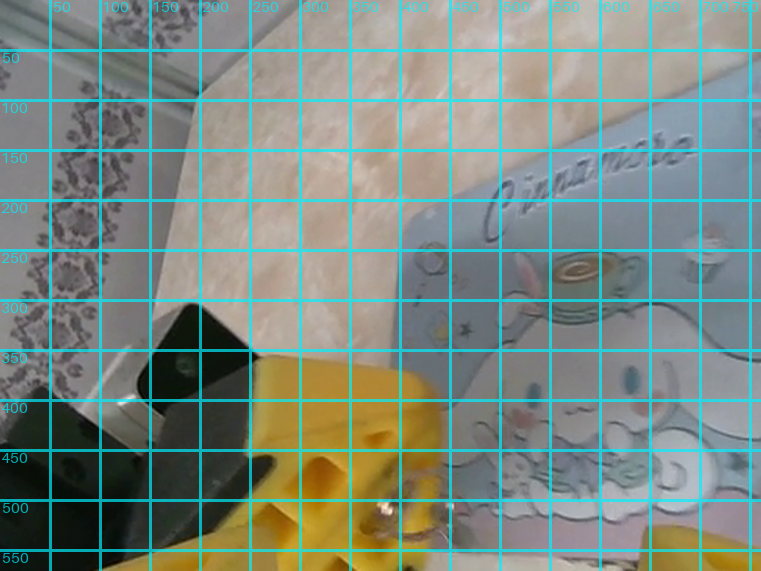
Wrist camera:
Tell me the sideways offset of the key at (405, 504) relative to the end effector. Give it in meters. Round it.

left 0.01 meters

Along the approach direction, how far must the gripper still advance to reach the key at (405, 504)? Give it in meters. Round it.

0.05 meters

